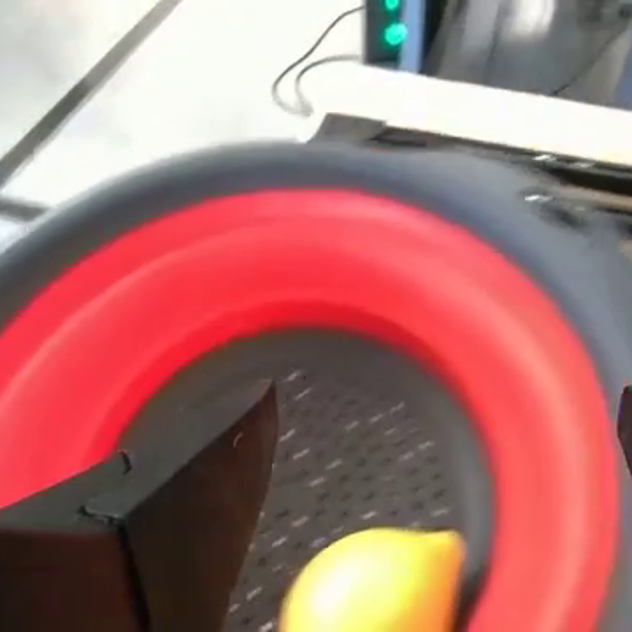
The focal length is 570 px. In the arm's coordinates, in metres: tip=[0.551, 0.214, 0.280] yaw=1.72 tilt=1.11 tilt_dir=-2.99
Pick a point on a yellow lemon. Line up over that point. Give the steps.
Yellow lemon: pixel (376, 585)
Where the gripper would land: (440, 555)
Gap right in the picture ~ -0.018 m
Gap up in the picture ~ -0.009 m
Picture right, in the arm's axes = (cos(yaw), sin(yaw)) = (cos(1.72), sin(1.72)) = (-0.149, 0.989)
Picture up, in the arm's axes = (-sin(yaw), cos(yaw)) = (-0.989, -0.149)
Move = gap right * picture right + gap up * picture up = -0.018 * (-0.149, 0.989) + (-0.009) * (-0.989, -0.149) = (0.012, -0.016) m
Goal = tip + move = (0.551, 0.214) + (0.012, -0.016) = (0.563, 0.198) m
Distance to move = sqrt(0.012**2 + (-0.016)**2) = 0.02000 m
Lined up to begin with (within 0.02 m)? 0.02000 >= 0.02, so no
